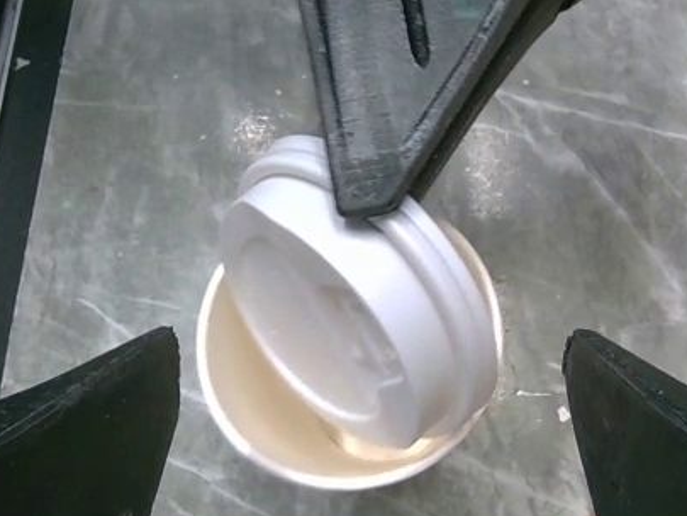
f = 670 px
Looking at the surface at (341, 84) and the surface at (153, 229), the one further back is the surface at (153, 229).
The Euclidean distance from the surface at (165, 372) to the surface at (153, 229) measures 19.8 cm.
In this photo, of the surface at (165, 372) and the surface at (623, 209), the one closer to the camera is the surface at (165, 372).
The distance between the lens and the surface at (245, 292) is 18.7 cm.
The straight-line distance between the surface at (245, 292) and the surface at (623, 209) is 20.4 cm.
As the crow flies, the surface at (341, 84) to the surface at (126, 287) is 21.1 cm.
